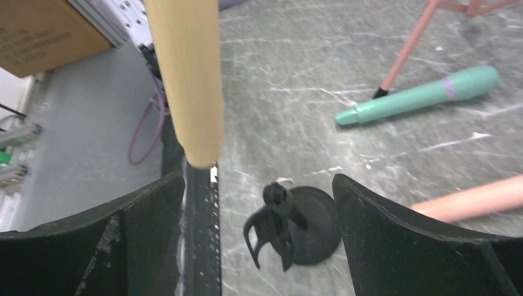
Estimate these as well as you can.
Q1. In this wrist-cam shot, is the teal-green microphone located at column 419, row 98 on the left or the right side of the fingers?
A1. Confirmed: right.

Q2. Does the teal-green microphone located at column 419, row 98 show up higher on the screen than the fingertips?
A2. Yes.

